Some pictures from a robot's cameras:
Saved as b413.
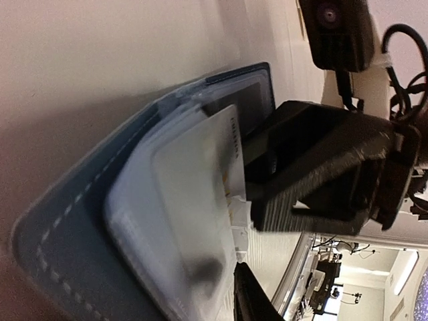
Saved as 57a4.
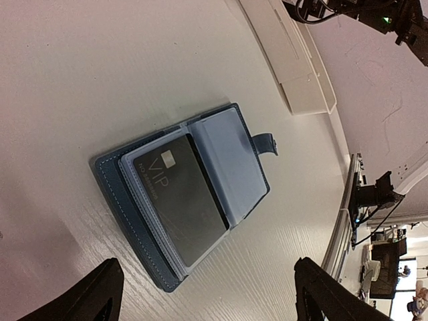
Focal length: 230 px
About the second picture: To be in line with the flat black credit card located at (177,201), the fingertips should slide 21 millimeters left.
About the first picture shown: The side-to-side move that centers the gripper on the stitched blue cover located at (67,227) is 39 millimeters left.
